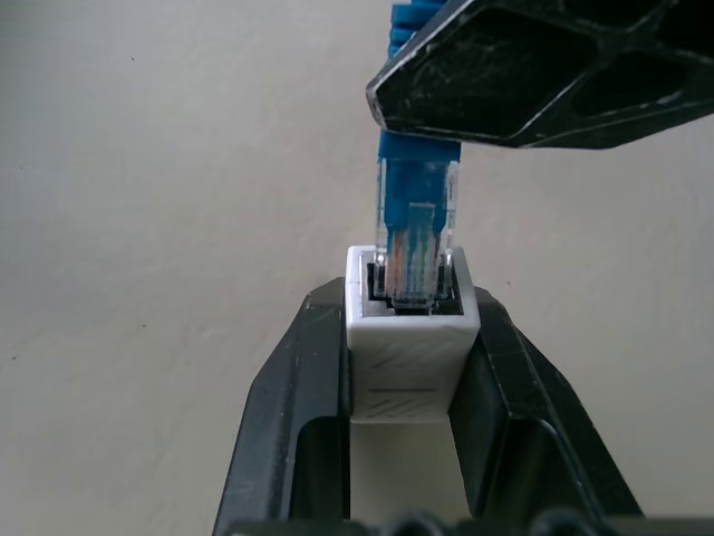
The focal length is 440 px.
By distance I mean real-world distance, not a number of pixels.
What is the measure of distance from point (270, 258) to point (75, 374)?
1.93 inches

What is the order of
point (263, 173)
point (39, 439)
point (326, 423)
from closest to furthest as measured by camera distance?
point (326, 423), point (39, 439), point (263, 173)

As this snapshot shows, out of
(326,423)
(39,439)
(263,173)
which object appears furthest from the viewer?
(263,173)

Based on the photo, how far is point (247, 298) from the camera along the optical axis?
10.4 centimetres

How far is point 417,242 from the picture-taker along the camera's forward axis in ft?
0.22

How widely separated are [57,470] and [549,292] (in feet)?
0.39

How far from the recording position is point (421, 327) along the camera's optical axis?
6.9cm

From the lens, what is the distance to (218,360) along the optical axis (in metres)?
0.10

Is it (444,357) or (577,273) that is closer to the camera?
(444,357)

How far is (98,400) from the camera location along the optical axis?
9.2 cm

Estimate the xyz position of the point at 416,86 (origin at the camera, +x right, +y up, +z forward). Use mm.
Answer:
(8, 24, 57)

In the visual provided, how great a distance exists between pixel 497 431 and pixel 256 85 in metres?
0.11

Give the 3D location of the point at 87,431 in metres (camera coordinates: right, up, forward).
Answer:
(-0.056, -0.033, 0.090)

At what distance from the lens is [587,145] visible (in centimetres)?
6.4

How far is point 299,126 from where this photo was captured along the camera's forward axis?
0.12 m

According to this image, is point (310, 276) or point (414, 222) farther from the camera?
point (310, 276)

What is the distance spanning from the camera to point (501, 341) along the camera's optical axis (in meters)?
0.07

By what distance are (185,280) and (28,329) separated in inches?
1.36

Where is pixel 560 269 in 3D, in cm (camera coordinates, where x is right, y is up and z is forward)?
(5.4, 0.0, 11.6)

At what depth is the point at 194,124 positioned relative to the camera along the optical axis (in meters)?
0.12

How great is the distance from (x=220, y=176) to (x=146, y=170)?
1.9 centimetres

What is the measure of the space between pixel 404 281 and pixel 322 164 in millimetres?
60

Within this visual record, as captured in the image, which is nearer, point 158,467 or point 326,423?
point 326,423
